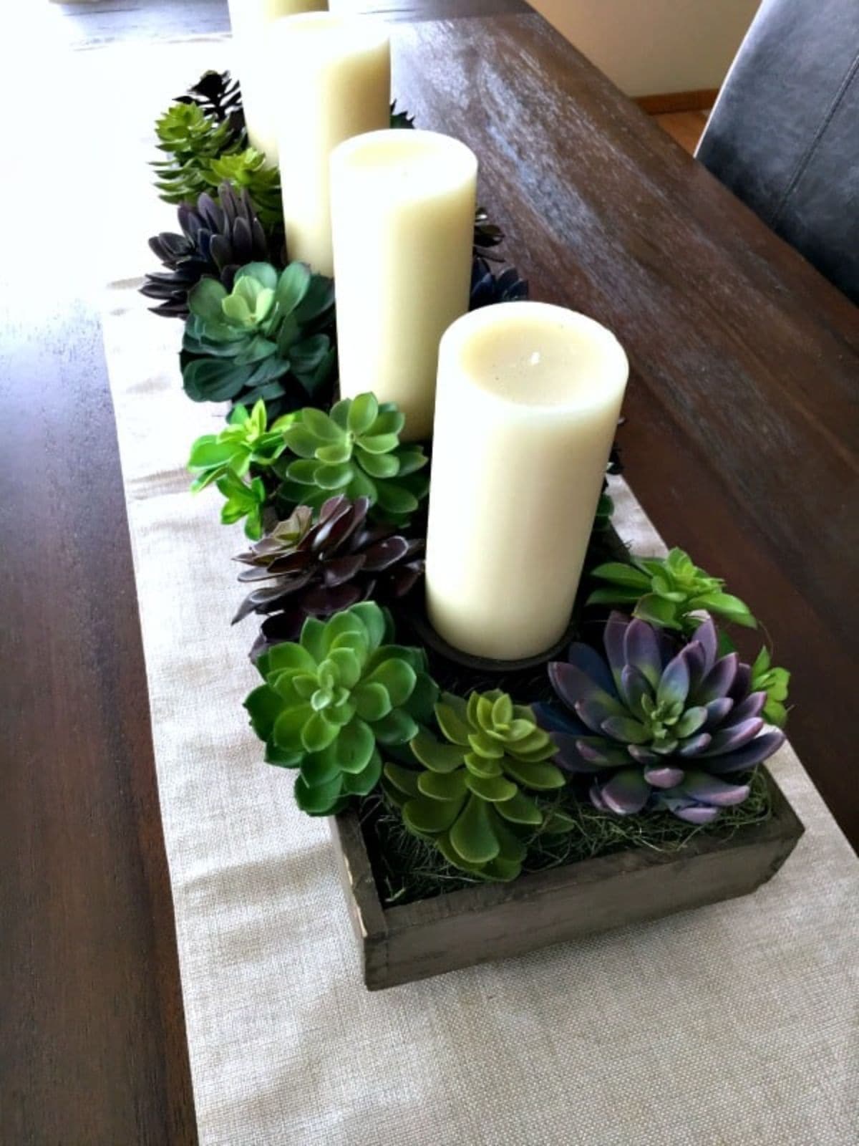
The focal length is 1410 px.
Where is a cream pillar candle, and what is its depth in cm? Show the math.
Location: (515, 471)
Opposite edges: (492, 657), (543, 303)
Size in the image = √((543 − 492)² + (657 − 303)²) = 358 px
Actual size ≈ 14.1 cm
Distance = focal length × actual size ÷ size in the image = 1410 × 14.1 ÷ 358 = 55.5 cm
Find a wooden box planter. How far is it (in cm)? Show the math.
Location: (551, 897)
Opposite edges: (355, 934), (788, 855)
Size in the image = √((788 − 355)² + (934 − 855)²) = 440 px
Actual size ≈ 18.2 cm
Distance = focal length × actual size ÷ size in the image = 1410 × 18.2 ÷ 440 = 58.3 cm
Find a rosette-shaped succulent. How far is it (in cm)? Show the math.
Location: (660, 721)
Opposite edges: (550, 677), (763, 760)
Size in the image = √((763 − 550)² + (760 − 677)²) = 229 px
Actual size ≈ 9.4 cm
Distance = focal length × actual size ÷ size in the image = 1410 × 9.4 ÷ 229 = 57.9 cm
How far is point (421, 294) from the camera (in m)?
0.629
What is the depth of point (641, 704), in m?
0.582
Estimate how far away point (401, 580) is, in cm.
62.3
